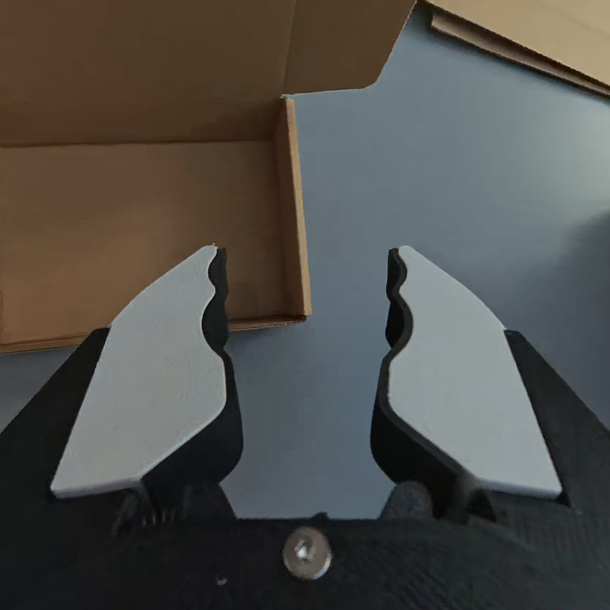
Operator: What's the distance from my viewpoint to the surface at column 97, row 62 in centimetres? A rough figure will do.
Robot: 15 cm
Operator: What's the distance from my viewpoint to the surface at column 587, row 449 in centimetres? A rough figure will do.
Robot: 7 cm
Operator: What's the distance from my viewpoint to the surface at column 333, row 194 in centimetres? A rough figure will do.
Robot: 23 cm
Operator: What's the distance from my viewpoint to the surface at column 73, row 550 in centimetres? A rough figure will do.
Robot: 6 cm
Operator: What's the distance from my viewpoint to the surface at column 446, row 514 in centimetres? A rough figure will do.
Robot: 7 cm
Operator: What's the distance from my viewpoint to the surface at column 585, row 230 in centimetres? A rough figure will do.
Robot: 26 cm
Operator: What depth would a depth sensor at the camera report for the surface at column 33, row 338 in centimetres? A rough figure will do.
Robot: 20 cm
